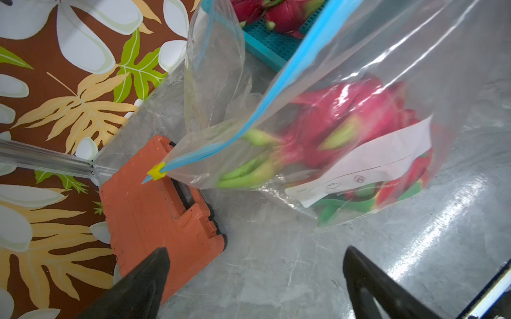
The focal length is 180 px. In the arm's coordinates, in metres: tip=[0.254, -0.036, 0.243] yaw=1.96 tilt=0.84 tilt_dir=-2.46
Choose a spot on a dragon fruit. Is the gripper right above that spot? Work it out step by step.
Dragon fruit: at (286, 16)
Spot straight below the gripper: (296, 233)
Offset right in the picture ≈ 0.016 m (as if seen from straight overhead; perspective puts the point's pixel left of the landing spot)
Offset up in the picture ≈ 0.373 m
Picture right, in the arm's axes = (cos(yaw), sin(yaw)) = (cos(1.96), sin(1.96)) = (-0.379, 0.925)
Picture up, in the arm's axes = (-sin(yaw), cos(yaw)) = (-0.925, -0.379)
Move = offset right × picture right + offset up × picture up = 0.016 × (-0.379, 0.925) + 0.373 × (-0.925, -0.379) = (-0.351, -0.127) m
Target = tip + move = (0.254, -0.036) + (-0.351, -0.127) = (-0.097, -0.163) m
Length of the move = √((-0.351)² + (-0.127)²) = 0.373 m
Lined up (within 0.02 m)? 0.373 ≥ 0.02, so no
